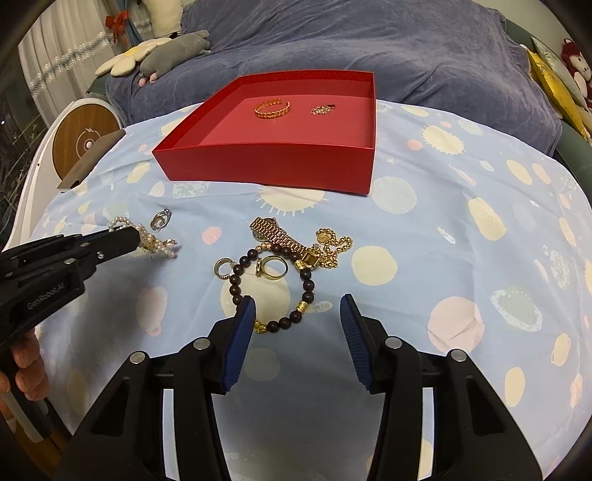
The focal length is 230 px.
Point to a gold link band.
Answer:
(271,231)

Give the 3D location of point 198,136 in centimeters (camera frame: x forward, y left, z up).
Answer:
(28.3, 14.1, 14.9)

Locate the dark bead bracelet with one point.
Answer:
[236,285]

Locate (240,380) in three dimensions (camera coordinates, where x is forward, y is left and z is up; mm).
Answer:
(124, 36, -91)

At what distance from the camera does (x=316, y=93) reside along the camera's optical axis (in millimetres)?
328

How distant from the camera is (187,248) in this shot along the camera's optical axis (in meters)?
0.187

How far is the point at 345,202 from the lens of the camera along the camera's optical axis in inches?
7.68

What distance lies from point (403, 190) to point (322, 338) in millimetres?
152

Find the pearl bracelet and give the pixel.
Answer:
[162,247]

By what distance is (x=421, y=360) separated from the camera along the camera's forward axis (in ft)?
0.207

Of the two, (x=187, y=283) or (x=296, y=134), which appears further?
(x=296, y=134)

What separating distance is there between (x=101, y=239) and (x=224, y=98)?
31.1 cm

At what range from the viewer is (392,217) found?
0.596 ft

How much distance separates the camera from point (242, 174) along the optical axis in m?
0.212

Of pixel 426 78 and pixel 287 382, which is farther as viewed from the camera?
pixel 426 78

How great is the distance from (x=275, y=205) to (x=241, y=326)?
0.421 feet

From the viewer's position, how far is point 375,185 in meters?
0.203

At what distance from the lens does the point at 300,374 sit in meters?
0.124

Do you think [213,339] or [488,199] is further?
[488,199]
